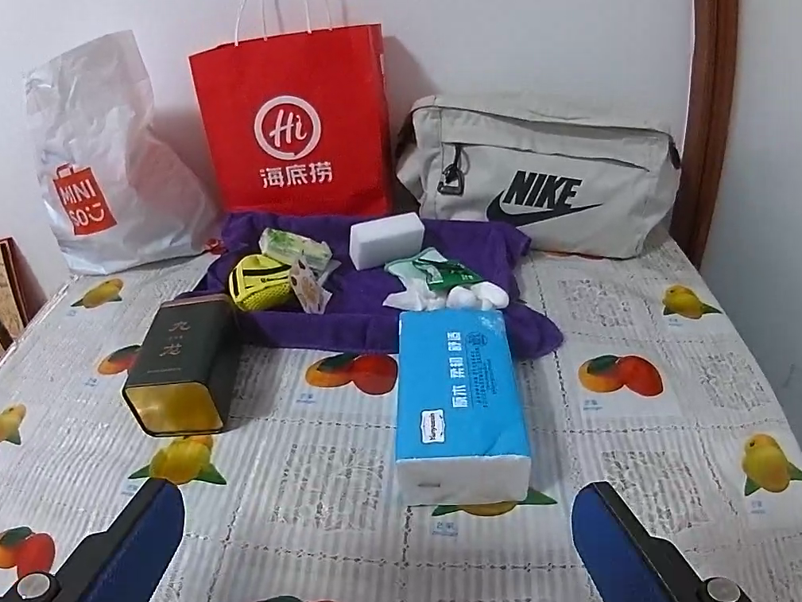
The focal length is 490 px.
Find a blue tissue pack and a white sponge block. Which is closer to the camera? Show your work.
Blue tissue pack: pixel (463, 450), depth: about 29.9 cm
White sponge block: pixel (379, 242), depth: about 54.3 cm
Depths: 29.9 < 54.3
Closer to the camera: blue tissue pack
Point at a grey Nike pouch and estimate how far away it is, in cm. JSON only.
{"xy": [583, 180], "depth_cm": 53.0}
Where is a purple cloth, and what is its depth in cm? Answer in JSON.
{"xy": [358, 320], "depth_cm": 44.6}
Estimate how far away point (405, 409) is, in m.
0.331
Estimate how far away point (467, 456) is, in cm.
29.7
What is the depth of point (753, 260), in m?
0.556
